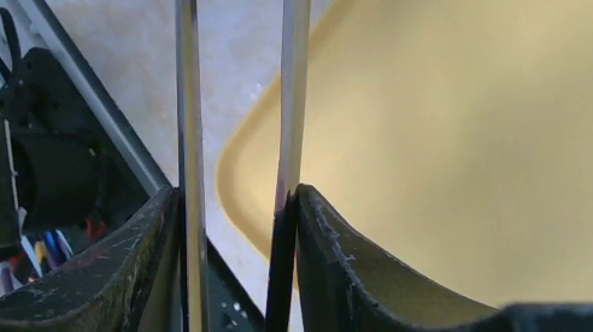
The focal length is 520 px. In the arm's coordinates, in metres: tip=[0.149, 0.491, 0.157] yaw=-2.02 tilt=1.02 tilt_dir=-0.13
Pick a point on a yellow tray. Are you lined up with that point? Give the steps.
Yellow tray: at (536, 130)
Going straight down, the gripper lands at: (365, 182)
Gap right in the image ≈ 0.080 m
Gap up in the image ≈ 0.025 m
Image right, in the arm's axes = (cos(yaw), sin(yaw)) = (cos(-2.02), sin(-2.02)) = (-0.434, -0.901)
Image up, in the arm's axes = (-sin(yaw), cos(yaw)) = (0.901, -0.434)
Move = gap right * image right + gap up * image up = 0.080 * (-0.434, -0.901) + 0.025 * (0.901, -0.434) = (-0.012, -0.083) m
Goal = tip + move = (0.149, 0.491) + (-0.012, -0.083) = (0.137, 0.408) m
Distance to move = sqrt((-0.012)^2 + (-0.083)^2) = 0.084 m
Lined up (within 0.02 m)? 0.084 >= 0.02, so no
